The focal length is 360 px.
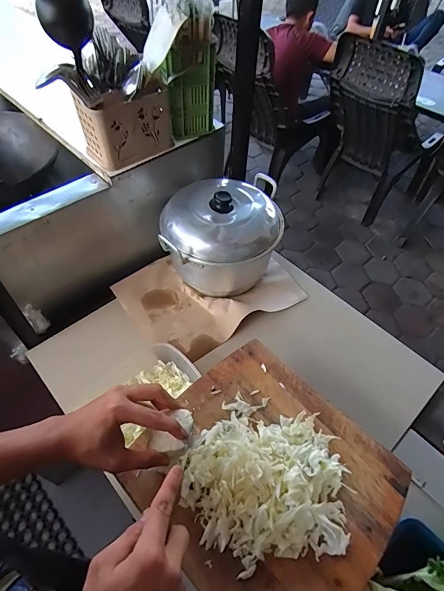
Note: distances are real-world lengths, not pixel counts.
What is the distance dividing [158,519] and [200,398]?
0.205m

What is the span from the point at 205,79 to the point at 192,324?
0.483 meters

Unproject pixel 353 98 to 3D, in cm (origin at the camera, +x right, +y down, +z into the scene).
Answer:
(69.5, -104.3, 189.1)

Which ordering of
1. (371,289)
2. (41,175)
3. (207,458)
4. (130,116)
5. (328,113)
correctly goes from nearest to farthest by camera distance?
(207,458)
(130,116)
(41,175)
(371,289)
(328,113)

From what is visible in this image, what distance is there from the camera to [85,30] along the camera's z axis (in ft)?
1.699

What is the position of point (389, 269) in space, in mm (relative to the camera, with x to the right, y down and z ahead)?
(1006, -158, 2148)

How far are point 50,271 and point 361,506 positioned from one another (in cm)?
66.5

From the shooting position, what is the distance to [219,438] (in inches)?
18.22

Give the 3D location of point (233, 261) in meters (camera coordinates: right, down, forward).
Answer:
(0.023, -0.066, 0.688)

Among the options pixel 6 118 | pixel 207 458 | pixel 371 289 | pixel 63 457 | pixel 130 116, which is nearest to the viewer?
pixel 63 457

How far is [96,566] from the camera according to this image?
0.965ft

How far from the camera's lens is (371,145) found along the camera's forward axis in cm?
201.4

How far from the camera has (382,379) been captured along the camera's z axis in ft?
2.328

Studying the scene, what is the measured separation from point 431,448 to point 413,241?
6.405ft

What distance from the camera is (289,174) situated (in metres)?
2.784

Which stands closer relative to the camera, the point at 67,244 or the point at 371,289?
the point at 67,244

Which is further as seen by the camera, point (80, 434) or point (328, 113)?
point (328, 113)

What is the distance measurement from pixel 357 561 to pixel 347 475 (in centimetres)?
9.0

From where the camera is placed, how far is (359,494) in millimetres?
454

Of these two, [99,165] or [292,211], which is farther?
[292,211]

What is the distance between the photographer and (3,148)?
136.3 cm

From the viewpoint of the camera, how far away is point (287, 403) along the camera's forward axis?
0.521 m

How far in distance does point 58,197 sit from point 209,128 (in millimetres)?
344
